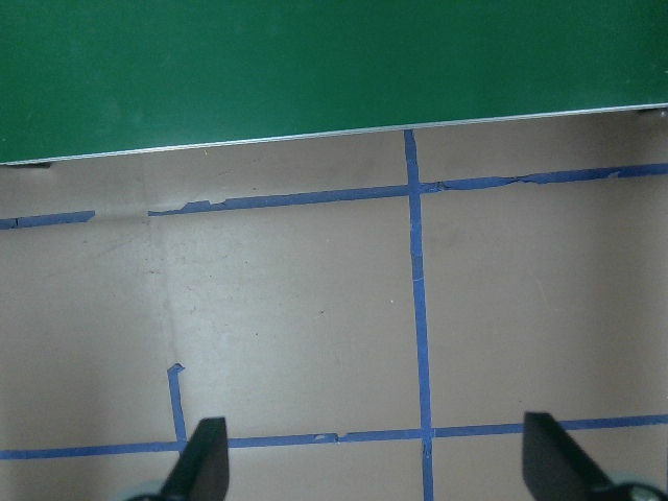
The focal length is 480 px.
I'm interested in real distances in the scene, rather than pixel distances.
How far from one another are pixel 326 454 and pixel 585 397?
26.1cm

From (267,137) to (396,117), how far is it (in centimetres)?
9.9

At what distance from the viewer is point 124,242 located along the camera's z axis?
18.32 inches

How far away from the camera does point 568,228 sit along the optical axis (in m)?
0.45

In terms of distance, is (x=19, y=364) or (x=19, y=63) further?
(x=19, y=364)

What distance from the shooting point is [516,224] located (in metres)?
0.45

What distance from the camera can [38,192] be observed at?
461 mm

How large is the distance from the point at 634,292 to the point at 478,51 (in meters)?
0.27

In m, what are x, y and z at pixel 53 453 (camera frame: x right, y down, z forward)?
(-0.297, 0.213, 0.502)

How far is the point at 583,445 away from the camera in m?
0.48

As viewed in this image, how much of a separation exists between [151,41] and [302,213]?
0.612 ft

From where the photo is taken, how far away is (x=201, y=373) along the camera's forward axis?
0.48m

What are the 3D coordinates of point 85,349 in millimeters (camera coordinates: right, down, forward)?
(-254, 100, 483)

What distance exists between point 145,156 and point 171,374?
0.21m

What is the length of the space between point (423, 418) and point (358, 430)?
0.07 meters

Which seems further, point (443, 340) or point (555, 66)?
point (443, 340)

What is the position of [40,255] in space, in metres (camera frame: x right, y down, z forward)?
(-0.291, 0.005, 0.471)

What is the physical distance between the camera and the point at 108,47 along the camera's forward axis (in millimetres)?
370

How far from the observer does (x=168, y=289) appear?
0.47m

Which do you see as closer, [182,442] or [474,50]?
[474,50]

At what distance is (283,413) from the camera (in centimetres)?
48.4
